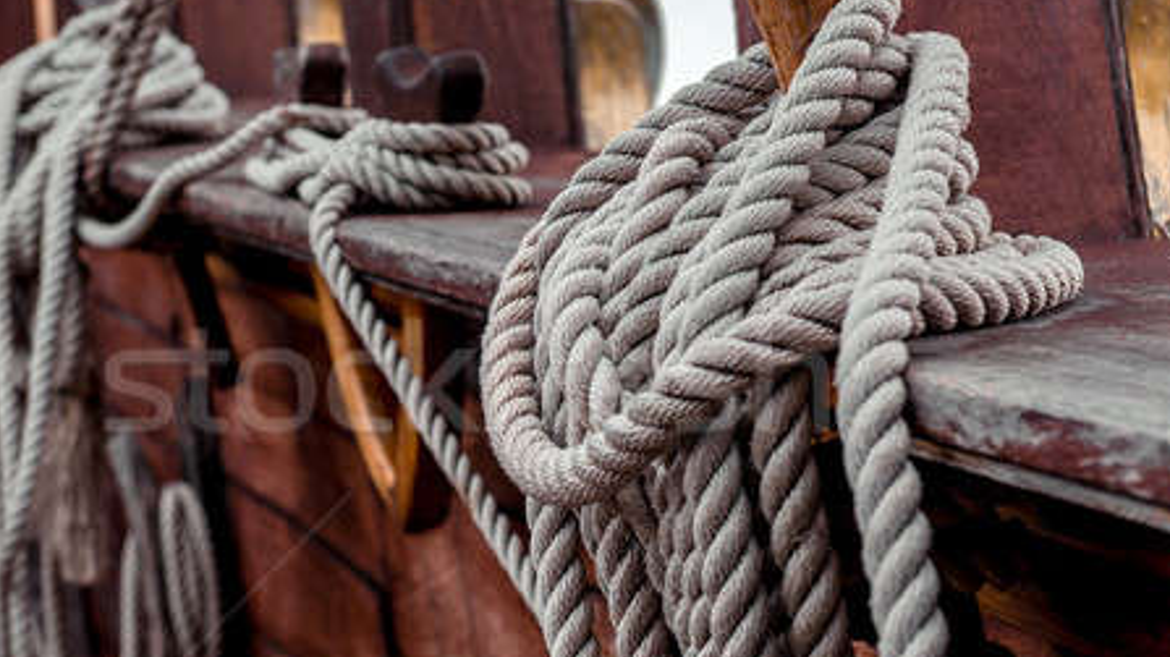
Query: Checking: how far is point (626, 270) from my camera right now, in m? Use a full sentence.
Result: Relative to the camera, point (626, 270) sits at a depth of 2.24 m.
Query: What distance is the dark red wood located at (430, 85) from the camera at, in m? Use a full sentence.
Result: The camera depth at the dark red wood located at (430, 85) is 3.02 m.
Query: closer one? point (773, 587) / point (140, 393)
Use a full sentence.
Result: Weighing point (773, 587) against point (140, 393) for camera distance, the nearer is point (773, 587).
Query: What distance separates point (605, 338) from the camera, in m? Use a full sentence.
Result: The camera sees point (605, 338) at a depth of 2.24 m.
